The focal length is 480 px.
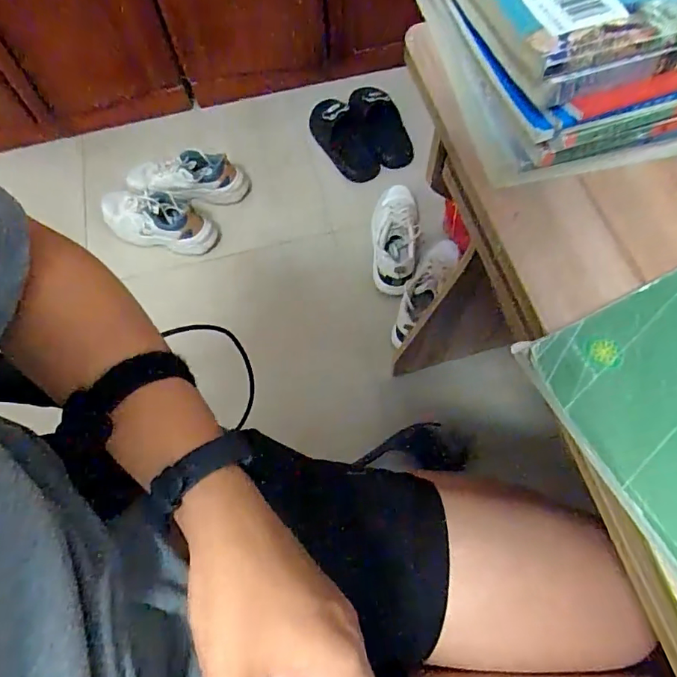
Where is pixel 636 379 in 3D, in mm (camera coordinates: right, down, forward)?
(153, 21, 249)

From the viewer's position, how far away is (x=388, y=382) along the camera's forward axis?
1351mm

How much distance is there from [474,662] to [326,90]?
1.404 m

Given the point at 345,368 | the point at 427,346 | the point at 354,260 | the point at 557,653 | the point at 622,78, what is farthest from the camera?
the point at 345,368

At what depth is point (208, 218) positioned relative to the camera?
1196mm

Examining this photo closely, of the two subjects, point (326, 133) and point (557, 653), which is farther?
point (326, 133)

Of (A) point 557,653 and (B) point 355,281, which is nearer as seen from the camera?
(A) point 557,653

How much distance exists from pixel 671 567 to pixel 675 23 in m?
0.255

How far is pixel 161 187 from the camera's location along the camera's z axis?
1.167m

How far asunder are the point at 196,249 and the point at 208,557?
1016mm

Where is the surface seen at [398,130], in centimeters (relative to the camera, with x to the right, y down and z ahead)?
(15.7, -54.3, 126.1)

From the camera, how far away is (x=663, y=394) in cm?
24.7

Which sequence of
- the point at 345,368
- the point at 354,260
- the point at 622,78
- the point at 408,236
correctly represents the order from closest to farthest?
1. the point at 622,78
2. the point at 408,236
3. the point at 354,260
4. the point at 345,368

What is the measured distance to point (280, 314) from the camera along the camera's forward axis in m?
1.297

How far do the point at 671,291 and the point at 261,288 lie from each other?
41.95 inches

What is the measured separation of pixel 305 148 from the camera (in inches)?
50.64

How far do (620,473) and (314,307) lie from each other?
1.094 metres

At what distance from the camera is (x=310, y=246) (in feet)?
3.929

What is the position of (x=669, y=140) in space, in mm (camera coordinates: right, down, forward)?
(197, -118, 287)

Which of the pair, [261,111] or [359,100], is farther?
[261,111]

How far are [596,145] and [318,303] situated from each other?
1.035m

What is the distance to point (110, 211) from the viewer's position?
115.7cm

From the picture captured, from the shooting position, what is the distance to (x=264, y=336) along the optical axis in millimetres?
1321
